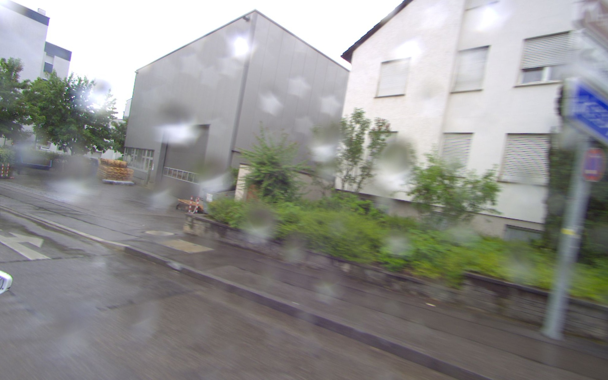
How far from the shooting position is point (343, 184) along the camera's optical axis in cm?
1127

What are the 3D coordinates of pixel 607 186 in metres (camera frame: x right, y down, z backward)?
(5.55, -0.20, -5.74)

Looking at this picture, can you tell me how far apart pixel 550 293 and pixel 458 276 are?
119 centimetres

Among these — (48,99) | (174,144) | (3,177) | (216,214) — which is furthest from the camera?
(48,99)

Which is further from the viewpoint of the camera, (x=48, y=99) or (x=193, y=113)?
(x=48, y=99)

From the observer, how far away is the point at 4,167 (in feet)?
60.9

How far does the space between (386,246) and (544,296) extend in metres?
2.55

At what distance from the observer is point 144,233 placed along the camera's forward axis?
26.5 feet

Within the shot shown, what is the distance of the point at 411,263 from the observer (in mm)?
5626

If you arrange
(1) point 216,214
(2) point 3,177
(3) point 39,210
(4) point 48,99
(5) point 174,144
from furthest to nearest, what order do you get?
(4) point 48,99
(5) point 174,144
(2) point 3,177
(3) point 39,210
(1) point 216,214

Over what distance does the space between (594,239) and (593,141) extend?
3.38 metres

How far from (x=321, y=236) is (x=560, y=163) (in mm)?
5198

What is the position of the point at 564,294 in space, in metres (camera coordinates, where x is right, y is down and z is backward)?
(3.35, 1.20, -4.05)

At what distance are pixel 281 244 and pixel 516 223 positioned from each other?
6.91 m

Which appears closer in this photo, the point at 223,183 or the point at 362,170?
the point at 362,170

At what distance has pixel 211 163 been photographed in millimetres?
18583

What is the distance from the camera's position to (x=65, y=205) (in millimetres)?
11486

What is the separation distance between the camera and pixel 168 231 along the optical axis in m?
8.50

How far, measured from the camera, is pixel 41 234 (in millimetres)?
6969

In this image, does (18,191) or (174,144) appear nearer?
(18,191)

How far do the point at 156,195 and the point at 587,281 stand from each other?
22110 mm

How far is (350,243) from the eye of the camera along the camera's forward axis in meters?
6.10

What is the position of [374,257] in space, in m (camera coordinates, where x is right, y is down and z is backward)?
(1.33, 1.09, -6.03)
